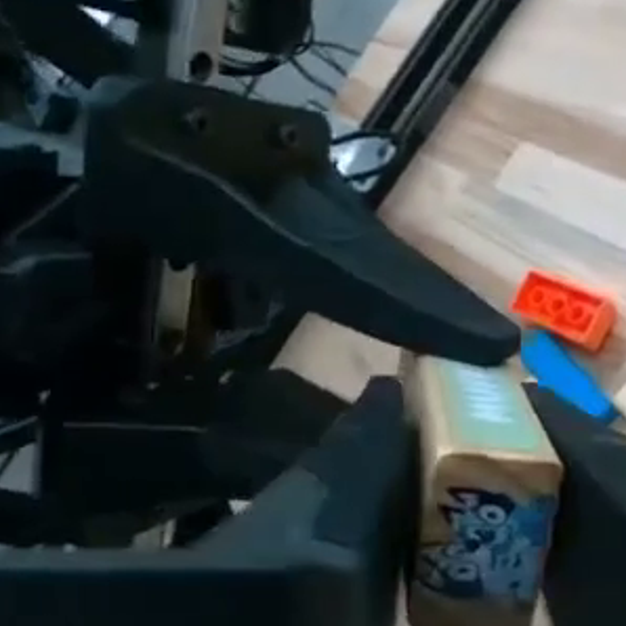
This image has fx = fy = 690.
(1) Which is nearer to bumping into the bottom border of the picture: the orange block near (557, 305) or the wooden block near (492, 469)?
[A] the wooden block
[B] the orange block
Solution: A
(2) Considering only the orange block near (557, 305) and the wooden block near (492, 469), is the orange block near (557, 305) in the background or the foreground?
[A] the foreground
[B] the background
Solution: B
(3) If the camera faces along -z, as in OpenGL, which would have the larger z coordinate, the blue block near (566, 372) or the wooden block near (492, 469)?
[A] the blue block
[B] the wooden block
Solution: B
